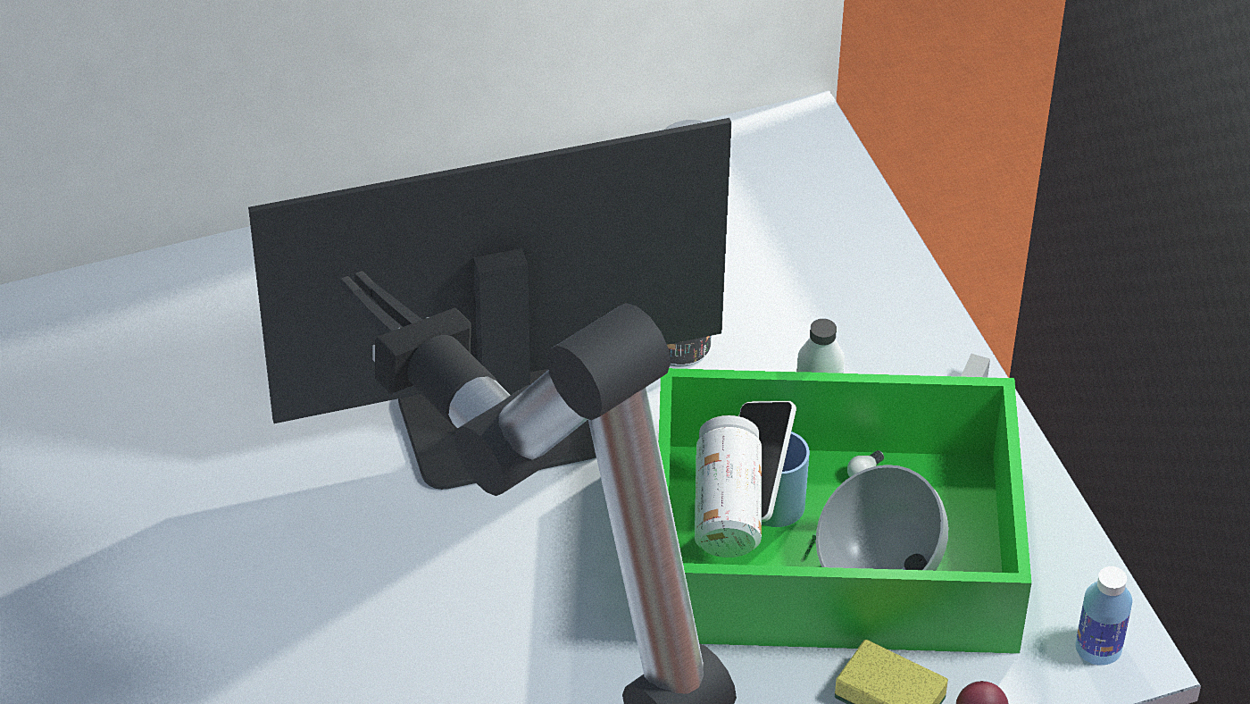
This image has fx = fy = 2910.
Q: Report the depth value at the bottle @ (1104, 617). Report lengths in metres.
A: 3.10
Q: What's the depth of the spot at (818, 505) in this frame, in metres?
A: 3.31
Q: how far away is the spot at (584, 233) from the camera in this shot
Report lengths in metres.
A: 3.22
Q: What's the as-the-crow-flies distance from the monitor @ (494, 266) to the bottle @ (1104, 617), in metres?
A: 0.76
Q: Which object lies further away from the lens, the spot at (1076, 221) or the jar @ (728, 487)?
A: spot at (1076, 221)
